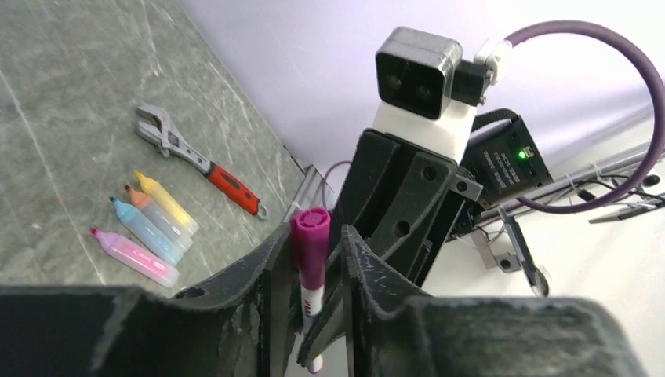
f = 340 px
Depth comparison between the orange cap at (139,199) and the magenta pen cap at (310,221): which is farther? the orange cap
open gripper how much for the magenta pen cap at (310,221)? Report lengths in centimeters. 1.3 centimeters
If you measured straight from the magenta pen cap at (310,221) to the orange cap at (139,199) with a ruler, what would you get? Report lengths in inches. 13.5 inches
